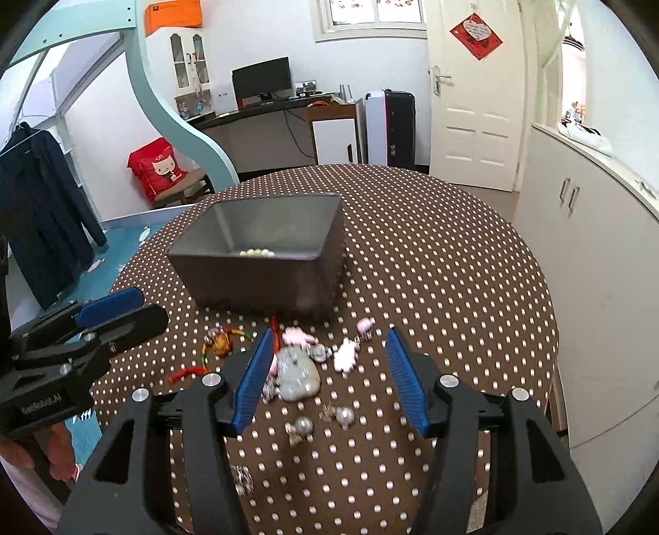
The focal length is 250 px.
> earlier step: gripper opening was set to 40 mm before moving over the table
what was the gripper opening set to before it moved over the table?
40 mm
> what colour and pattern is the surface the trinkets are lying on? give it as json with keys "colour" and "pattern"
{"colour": "brown", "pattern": "white dots"}
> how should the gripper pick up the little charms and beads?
gently, one at a time, with a light pinch
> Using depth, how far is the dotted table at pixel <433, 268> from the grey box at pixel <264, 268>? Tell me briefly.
About 6.2 inches.
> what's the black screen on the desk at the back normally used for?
showing a computer's display
